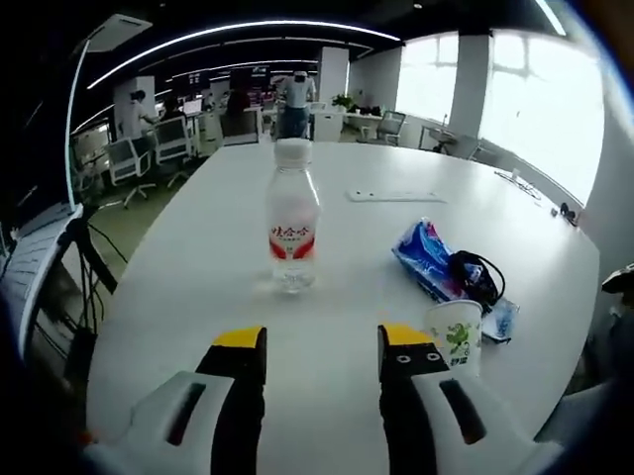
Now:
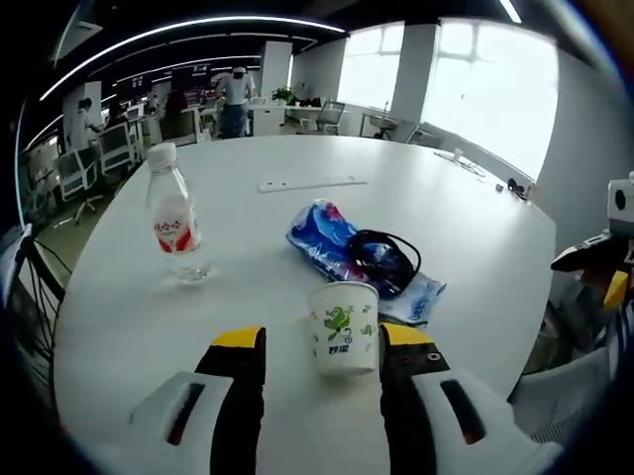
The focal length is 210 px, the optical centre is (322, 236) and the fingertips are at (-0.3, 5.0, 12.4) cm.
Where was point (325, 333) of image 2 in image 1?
[447, 347]
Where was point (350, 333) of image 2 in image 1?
[468, 347]
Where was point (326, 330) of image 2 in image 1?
[448, 344]
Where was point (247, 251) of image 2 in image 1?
[349, 262]
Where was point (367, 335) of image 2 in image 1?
[479, 349]
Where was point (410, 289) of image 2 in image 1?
[494, 309]
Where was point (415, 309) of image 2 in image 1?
[500, 327]
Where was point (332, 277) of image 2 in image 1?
[435, 294]
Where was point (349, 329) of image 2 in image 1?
[468, 343]
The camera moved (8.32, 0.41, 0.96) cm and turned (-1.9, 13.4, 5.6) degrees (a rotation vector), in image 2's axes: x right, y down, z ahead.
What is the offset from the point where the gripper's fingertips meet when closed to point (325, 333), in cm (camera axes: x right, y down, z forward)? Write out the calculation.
Same point in image 1: (447, 347)
Lens distortion: too large to triangulate
Depth by eye ≈ 16.4 cm
Right of the camera ≈ 0.2 cm
Down from the camera ≈ 8.3 cm
From the fingertips = (right, down, depth) - fingertips = (0.2, 8.3, 16.4) - (-0.3, 5.0, 12.4) = (0.5, 3.3, 4.0) cm
Is that point where the fingertips would close? no
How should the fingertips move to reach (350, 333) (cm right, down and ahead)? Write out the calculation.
Same point in image 1: (468, 347)
Lens distortion: too large to triangulate
Depth by eye ≈ 15.8 cm
Right of the camera ≈ 2.3 cm
Down from the camera ≈ 8.0 cm
From the fingertips = (right, down, depth) - fingertips = (2.3, 8.0, 15.8) - (-0.3, 5.0, 12.4) = (2.6, 3.0, 3.4) cm
Is that point where the fingertips would close? no
